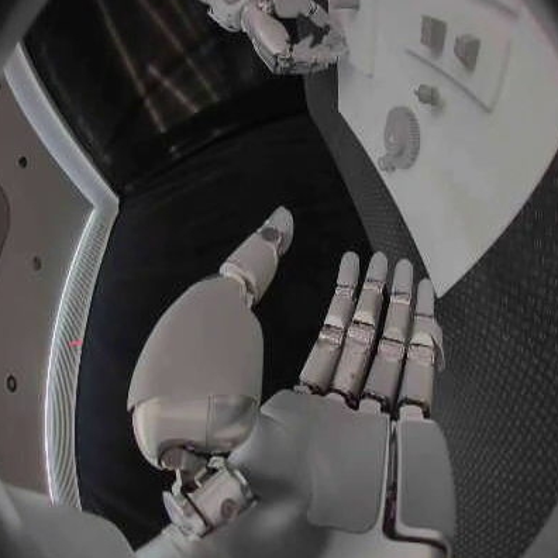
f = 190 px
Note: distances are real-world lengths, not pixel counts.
Measure how far the point at (337, 90) and the point at (231, 116) are from each other.
Around 141.3 centimeters.
Compare the point at (154, 103) with the point at (337, 90): which one is closer to the camera?
The point at (337, 90).
Of the point at (379, 107) and the point at (231, 116), which sits deeper in the scene?
The point at (231, 116).
